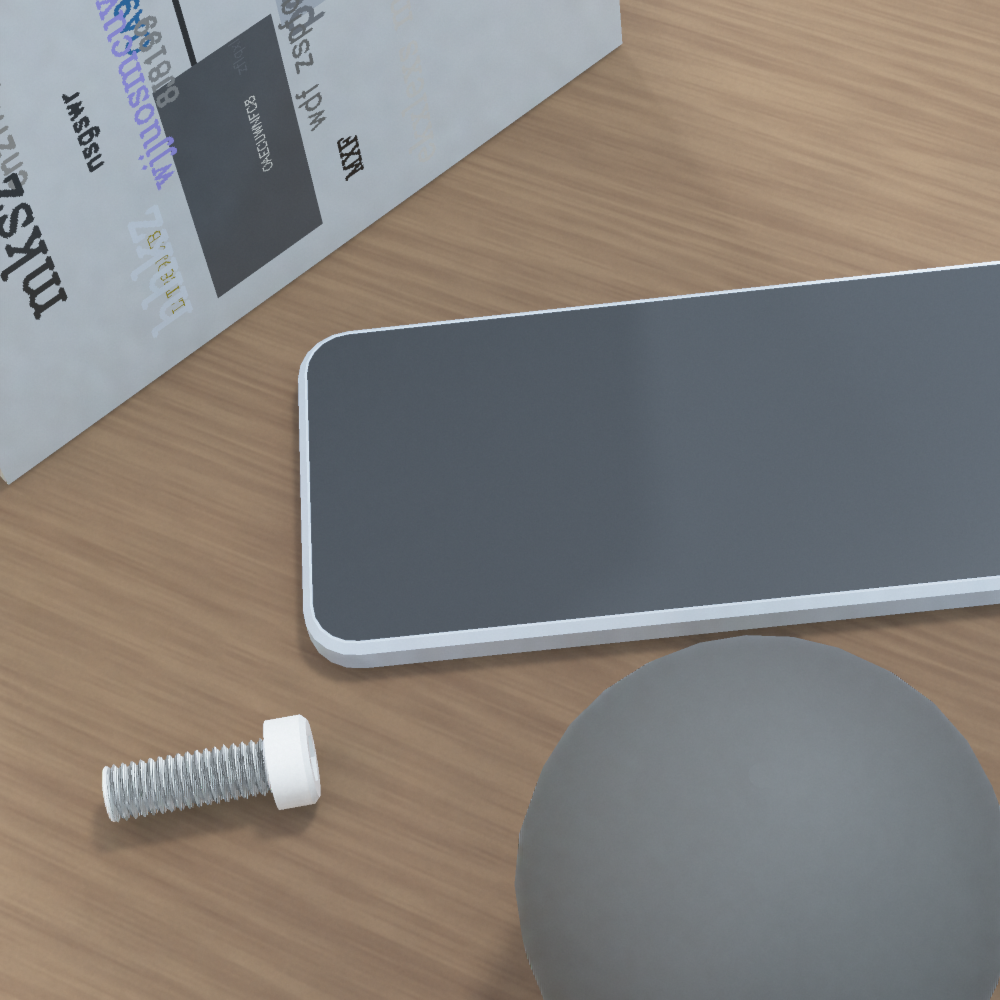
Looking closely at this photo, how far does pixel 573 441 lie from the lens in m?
0.431

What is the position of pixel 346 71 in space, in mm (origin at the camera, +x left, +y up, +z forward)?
(29, 80, 437)

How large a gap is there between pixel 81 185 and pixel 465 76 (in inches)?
3.58

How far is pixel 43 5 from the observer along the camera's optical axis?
37.5 cm

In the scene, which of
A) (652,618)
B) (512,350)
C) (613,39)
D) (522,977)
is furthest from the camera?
(613,39)

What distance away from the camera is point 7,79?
14.94 inches

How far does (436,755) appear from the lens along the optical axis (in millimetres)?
409

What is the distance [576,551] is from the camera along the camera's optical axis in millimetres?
418

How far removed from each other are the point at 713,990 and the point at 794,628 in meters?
0.111

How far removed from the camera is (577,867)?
1.076ft

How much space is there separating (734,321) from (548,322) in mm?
35

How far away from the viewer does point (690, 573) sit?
414 mm

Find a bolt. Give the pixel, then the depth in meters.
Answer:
(220, 774), 0.399 meters

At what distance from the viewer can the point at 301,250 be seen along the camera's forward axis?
18.21 inches

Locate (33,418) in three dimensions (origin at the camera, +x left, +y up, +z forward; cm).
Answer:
(8.8, 1.5, 43.9)

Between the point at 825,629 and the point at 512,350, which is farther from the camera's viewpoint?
the point at 512,350
